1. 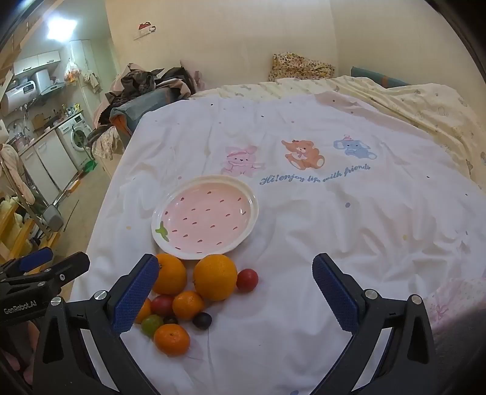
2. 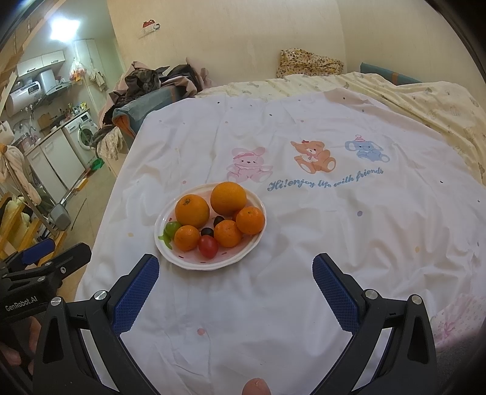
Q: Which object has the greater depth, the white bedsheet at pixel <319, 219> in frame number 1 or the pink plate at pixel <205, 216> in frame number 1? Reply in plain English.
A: Farther: the pink plate
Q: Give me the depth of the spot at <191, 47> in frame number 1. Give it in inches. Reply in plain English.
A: 45.4 inches or so.
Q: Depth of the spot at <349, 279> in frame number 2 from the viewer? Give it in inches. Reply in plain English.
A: The camera is 2.9 inches from the spot at <349, 279> in frame number 2.
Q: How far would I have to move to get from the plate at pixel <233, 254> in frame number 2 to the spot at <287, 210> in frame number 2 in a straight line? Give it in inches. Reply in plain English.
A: Approximately 4.7 inches.
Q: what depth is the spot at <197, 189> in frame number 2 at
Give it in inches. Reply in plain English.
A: 15.1 inches from the camera.
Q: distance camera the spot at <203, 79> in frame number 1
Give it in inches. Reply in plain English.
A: The spot at <203, 79> in frame number 1 sits about 52.2 inches away.
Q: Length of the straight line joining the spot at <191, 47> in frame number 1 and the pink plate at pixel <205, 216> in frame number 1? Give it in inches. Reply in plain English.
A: Close to 62.7 inches.
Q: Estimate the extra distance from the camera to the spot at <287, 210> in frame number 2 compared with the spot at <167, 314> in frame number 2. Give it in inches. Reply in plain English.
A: Something like 3.8 inches.
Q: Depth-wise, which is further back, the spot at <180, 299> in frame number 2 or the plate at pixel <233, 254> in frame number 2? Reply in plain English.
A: The plate at pixel <233, 254> in frame number 2 sits farther back.
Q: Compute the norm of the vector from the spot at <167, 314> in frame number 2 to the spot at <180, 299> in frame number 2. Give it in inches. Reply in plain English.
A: 1.2 inches or so.
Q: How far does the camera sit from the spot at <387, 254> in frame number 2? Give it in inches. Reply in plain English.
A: Somewhere near 8.1 inches.
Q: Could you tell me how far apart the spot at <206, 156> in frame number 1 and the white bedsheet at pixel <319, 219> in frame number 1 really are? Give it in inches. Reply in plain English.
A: About 13.2 inches.
